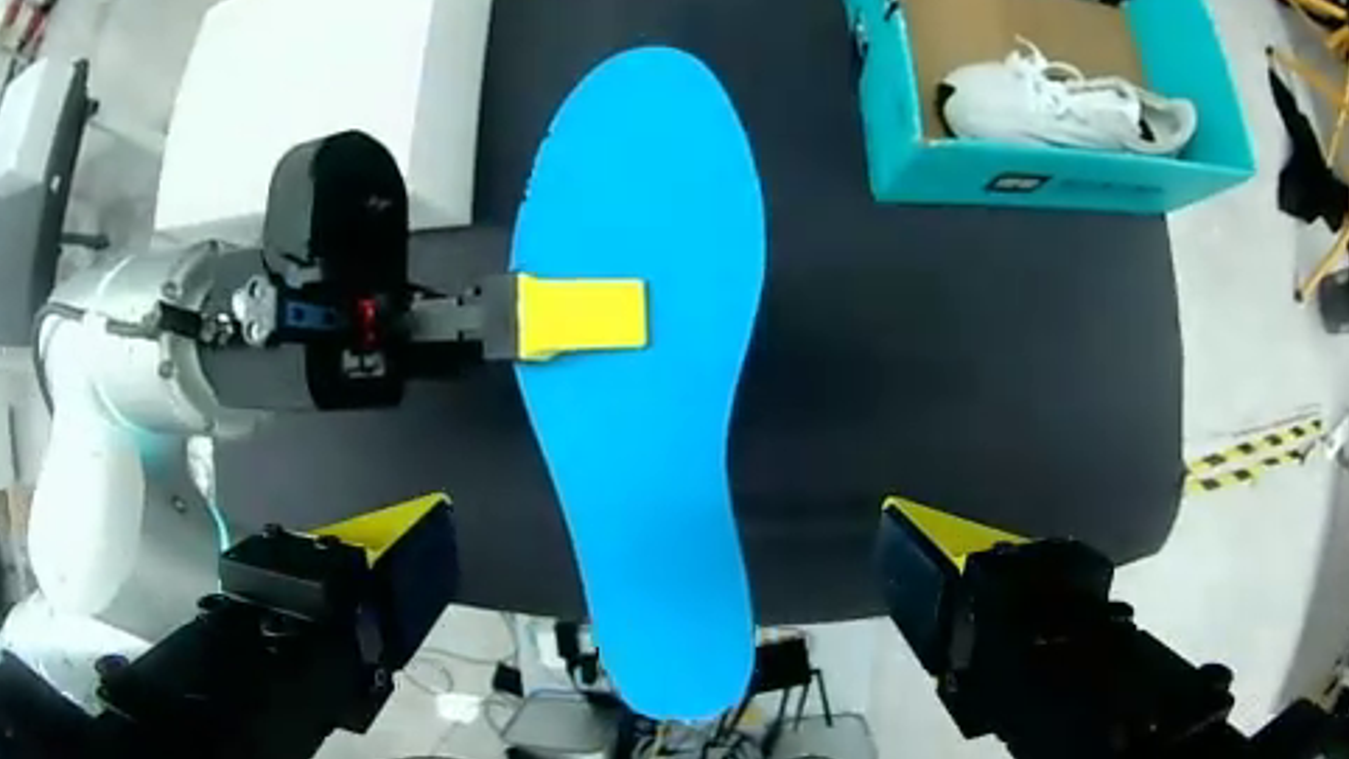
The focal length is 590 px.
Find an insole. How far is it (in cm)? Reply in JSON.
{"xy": [645, 183], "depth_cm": 20.2}
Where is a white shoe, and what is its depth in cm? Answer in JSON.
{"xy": [1022, 99], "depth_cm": 47.2}
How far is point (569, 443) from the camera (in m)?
0.197
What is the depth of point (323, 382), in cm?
18.7
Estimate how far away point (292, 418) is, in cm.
59.0
